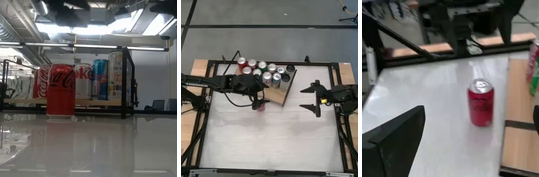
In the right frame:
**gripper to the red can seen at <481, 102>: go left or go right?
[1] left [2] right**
2

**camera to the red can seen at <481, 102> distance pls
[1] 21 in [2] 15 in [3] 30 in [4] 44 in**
2

